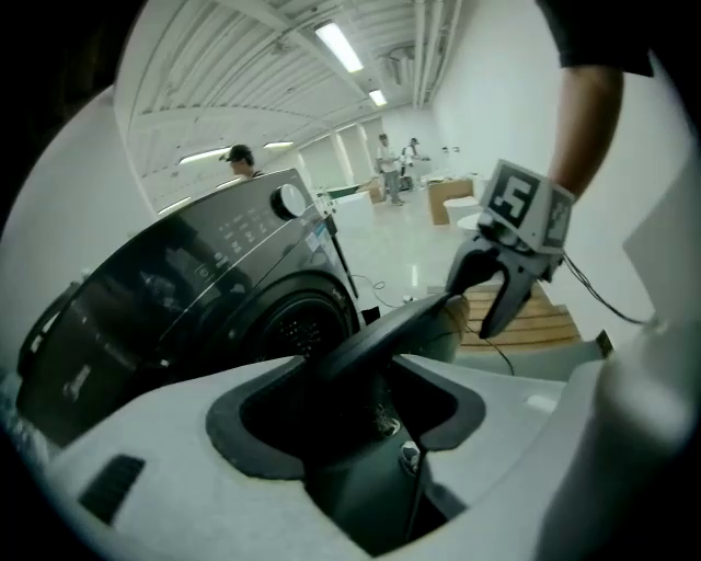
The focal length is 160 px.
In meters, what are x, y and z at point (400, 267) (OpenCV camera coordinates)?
(0.560, -0.104, 1.841)

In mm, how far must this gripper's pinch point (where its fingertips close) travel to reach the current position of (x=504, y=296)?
175

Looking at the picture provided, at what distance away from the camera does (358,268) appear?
2083 mm

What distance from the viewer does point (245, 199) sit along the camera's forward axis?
0.675 feet

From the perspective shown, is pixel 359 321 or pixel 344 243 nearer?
pixel 359 321

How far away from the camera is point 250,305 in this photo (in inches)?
8.15

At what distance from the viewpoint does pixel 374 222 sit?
324.4 cm

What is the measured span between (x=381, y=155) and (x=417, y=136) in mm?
1567

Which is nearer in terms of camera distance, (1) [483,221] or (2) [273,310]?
(1) [483,221]

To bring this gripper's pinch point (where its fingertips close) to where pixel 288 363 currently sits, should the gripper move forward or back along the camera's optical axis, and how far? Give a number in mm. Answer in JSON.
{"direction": "back", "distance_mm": 32}

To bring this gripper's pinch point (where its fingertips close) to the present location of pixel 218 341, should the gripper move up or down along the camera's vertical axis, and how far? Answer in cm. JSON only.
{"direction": "down", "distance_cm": 2.4}

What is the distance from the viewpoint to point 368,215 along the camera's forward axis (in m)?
3.140

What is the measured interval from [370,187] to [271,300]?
464.2 cm

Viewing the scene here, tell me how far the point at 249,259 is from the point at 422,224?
2.832 meters

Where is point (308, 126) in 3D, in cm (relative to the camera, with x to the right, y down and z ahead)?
(-123.3, -433.6, 370.8)

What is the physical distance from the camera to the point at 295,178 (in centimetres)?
31.5

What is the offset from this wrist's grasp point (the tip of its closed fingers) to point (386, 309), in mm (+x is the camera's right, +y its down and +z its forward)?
(298, 233, 1307)

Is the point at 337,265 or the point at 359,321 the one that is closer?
the point at 337,265

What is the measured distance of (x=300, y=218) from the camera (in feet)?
1.043

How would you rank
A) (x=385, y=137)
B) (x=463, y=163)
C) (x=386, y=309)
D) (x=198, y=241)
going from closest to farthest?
(x=198, y=241) → (x=386, y=309) → (x=463, y=163) → (x=385, y=137)

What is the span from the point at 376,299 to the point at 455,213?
1559 millimetres

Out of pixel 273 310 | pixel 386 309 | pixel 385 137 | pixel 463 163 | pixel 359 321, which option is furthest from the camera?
pixel 385 137

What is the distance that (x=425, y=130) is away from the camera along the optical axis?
10.940 feet

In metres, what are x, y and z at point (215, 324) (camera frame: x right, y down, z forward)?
(-0.160, 0.057, 0.159)

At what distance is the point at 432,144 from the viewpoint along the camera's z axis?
3464 millimetres

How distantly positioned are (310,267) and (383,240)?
2.324 meters

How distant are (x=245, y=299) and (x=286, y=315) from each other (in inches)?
3.90
